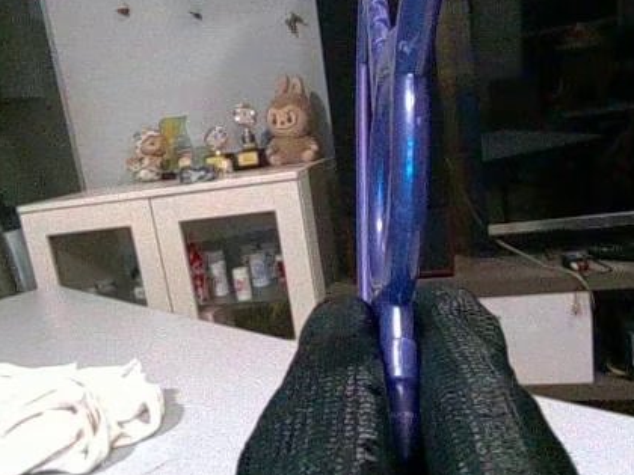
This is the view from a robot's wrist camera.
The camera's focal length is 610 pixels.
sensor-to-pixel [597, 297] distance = 124.2 cm.
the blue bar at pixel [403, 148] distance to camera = 8.0 cm.
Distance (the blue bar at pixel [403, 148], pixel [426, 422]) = 3.5 cm.
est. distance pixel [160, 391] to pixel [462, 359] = 63.1 cm.
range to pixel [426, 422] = 6.8 cm.
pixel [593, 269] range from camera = 120.0 cm.
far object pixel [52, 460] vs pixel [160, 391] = Pixel [160, 391].
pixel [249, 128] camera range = 163.8 cm.
